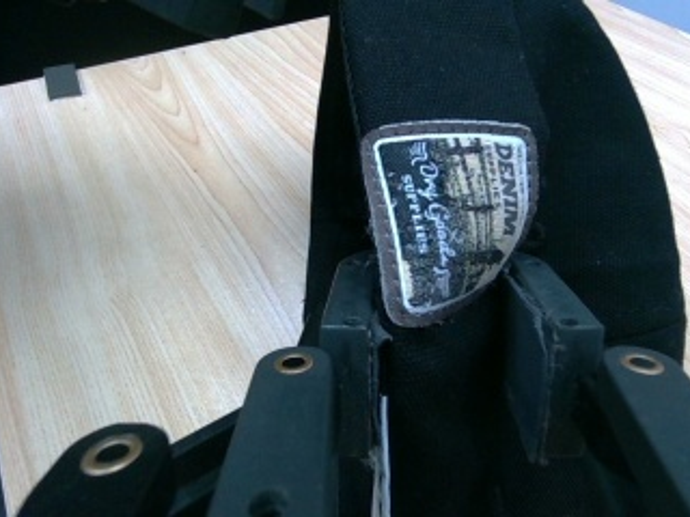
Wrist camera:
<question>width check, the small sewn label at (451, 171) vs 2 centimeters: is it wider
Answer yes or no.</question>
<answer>yes</answer>
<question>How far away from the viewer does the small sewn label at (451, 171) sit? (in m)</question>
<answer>0.085 meters</answer>
